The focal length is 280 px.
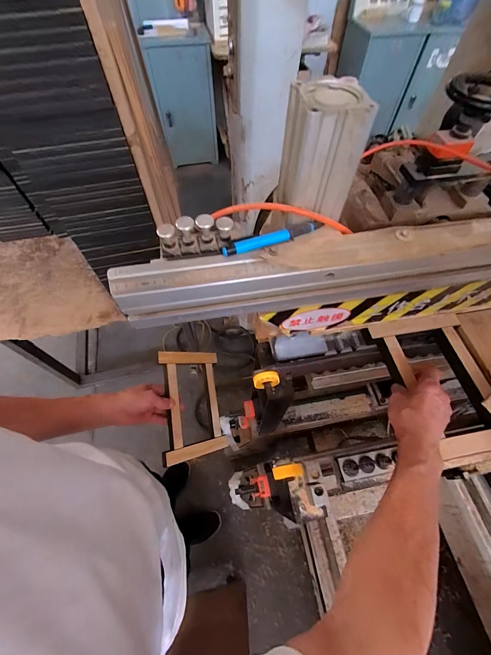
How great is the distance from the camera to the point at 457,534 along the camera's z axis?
1.129m

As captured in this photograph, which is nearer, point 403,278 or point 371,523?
point 371,523

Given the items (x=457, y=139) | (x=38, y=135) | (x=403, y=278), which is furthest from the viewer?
(x=457, y=139)

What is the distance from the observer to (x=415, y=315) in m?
0.478

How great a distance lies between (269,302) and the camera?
14.30 inches

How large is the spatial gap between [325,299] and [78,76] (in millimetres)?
487

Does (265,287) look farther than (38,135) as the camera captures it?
No

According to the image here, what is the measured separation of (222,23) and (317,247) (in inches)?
104.11

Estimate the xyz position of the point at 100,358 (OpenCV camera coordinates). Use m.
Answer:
(-0.853, 0.182, 1.647)

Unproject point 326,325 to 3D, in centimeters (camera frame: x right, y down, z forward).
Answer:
(12.9, -0.3, 44.4)

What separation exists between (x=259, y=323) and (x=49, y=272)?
1.044 metres

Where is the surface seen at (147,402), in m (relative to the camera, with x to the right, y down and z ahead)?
(-0.198, 0.151, 0.566)

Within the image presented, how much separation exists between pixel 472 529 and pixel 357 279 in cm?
128.5

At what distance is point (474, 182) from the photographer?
2.076 ft

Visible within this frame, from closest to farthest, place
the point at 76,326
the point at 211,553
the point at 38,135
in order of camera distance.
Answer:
the point at 38,135
the point at 76,326
the point at 211,553

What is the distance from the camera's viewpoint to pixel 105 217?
2.030ft

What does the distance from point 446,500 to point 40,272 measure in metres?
1.845

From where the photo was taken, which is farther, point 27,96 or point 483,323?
point 483,323

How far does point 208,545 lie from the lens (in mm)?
1228

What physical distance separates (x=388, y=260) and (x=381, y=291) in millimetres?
73

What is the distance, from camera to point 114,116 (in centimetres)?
46.5

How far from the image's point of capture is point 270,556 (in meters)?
1.178

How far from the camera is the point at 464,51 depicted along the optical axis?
2.886 ft
